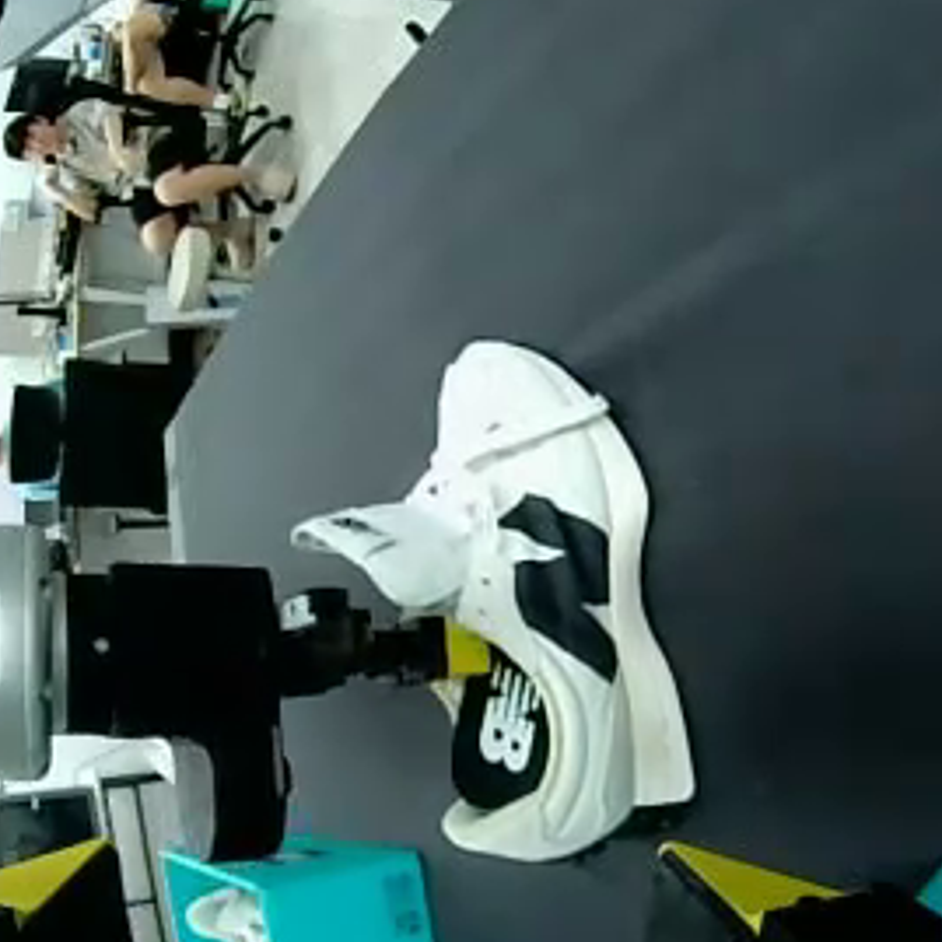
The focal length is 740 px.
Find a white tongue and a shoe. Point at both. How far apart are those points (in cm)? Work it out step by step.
White tongue: pixel (400, 544), depth ≈ 32.7 cm
Shoe: pixel (516, 541), depth ≈ 35.8 cm
Difference across the image ≈ 5.7 cm
Depth difference = 35.8 - 32.7 = 3.1 cm
Total distance = sqrt(difference across the image^2 + depth difference^2) = sqrt(5.7^2 + 3.1^2) = 6.5 cm
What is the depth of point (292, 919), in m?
0.505
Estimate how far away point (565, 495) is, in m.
0.364
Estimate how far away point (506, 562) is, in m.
0.351
